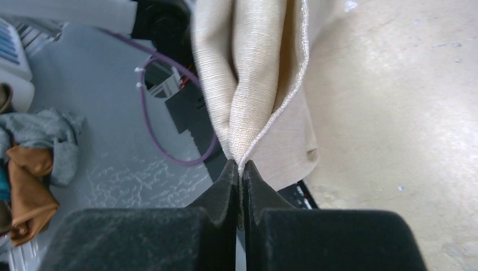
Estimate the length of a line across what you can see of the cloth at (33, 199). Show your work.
Real span ~ 15.0 cm
Endpoints: (31, 148), (35, 235)
Apparent span = sqrt((35 - 31)**2 + (235 - 148)**2) = 87 px
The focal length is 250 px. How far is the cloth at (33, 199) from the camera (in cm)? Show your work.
Distance = focal length * real span / apparent span = 250 * 15.0 / 87 = 43.1 cm
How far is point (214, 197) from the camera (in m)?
0.088
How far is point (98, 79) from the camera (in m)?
0.480
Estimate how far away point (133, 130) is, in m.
0.433
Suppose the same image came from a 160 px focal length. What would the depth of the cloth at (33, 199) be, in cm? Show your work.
Distance = focal length * real span / apparent span = 160 * 15.0 / 87 = 27.6 cm
